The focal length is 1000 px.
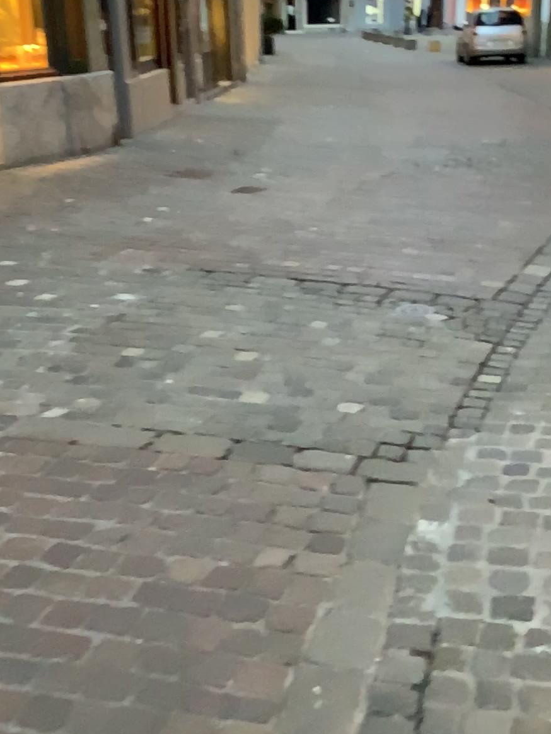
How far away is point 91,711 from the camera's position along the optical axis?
1987 millimetres

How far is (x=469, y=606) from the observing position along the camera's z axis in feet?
7.56

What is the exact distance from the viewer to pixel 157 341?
420 cm

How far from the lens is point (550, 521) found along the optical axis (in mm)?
2661

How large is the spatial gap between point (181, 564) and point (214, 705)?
553 millimetres

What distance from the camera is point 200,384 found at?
12.2 feet

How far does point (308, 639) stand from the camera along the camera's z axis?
7.26 feet

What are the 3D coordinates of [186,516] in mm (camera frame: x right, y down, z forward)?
(-242, 409, 2748)

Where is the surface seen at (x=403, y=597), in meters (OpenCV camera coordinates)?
(0.30, 0.55, 2.36)

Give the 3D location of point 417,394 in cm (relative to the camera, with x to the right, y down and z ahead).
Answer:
(52, 10, 360)

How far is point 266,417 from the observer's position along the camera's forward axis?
3406mm

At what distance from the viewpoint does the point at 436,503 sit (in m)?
2.81

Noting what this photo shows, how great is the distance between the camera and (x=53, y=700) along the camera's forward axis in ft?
6.62
